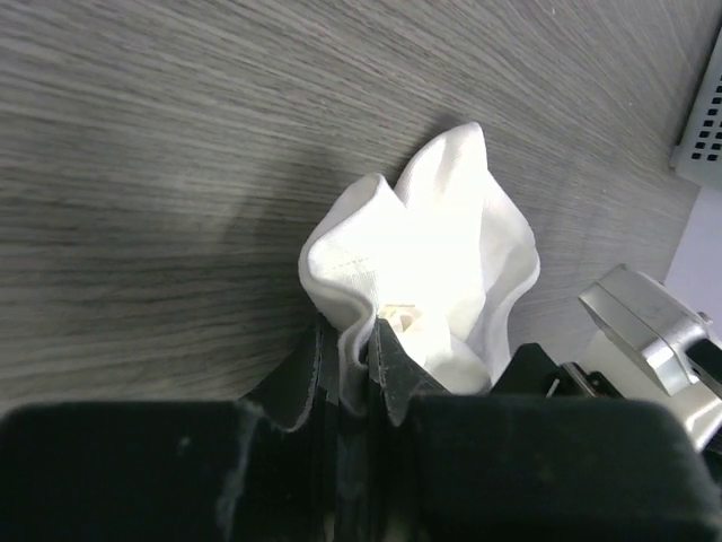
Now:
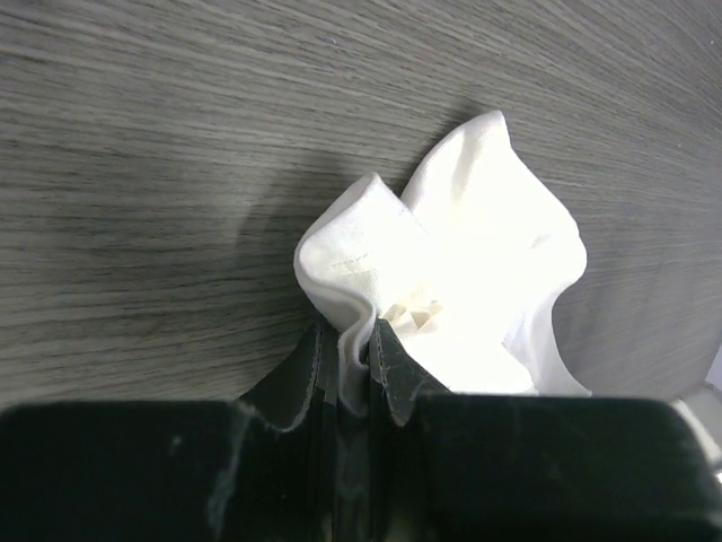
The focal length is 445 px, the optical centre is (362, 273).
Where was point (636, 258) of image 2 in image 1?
[569, 269]
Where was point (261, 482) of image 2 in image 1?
on the gripper
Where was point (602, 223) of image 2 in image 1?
[544, 234]
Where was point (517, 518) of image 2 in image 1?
on the gripper
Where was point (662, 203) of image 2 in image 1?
[591, 221]
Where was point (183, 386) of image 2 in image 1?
hidden
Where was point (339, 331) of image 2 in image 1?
on the gripper
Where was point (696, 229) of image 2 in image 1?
[615, 247]
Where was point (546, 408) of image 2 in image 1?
on the gripper
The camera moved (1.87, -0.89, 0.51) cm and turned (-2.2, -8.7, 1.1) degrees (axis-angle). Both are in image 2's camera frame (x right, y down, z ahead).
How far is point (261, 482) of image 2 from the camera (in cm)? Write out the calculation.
Match in image 1: it moves with the camera, so can't triangulate
Depth ≈ 3.8 cm
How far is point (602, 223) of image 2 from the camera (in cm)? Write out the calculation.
Match in image 1: (544, 234)
Lens distortion: small
Without the rotation = (544, 234) rotated by (2.2, 8.7, -1.1) degrees = (629, 208)
Disparity in x = 629 - 602 = 27 px
Pixels from centre = 629 - 362 = 267 px
Depth = (focal length × move right - pixels from centre × move ahead) / disparity = (445 × 1.87 - 267 × 0.51) / 27 = (832.15 - 136.17) / 27 = 695.98 / 27 = 25.8 cm
